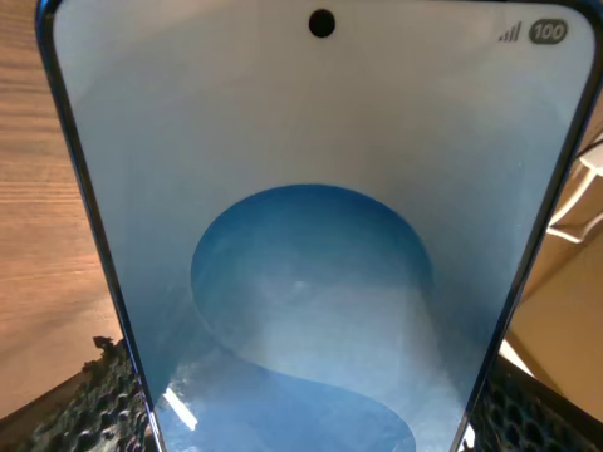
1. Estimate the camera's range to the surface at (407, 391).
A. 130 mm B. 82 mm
B
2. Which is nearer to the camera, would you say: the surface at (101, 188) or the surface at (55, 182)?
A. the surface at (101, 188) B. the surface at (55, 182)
A
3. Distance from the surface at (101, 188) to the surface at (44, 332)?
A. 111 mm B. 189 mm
B
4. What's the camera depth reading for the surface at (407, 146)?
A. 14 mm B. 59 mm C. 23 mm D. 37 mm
B
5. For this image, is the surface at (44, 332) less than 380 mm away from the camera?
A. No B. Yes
B
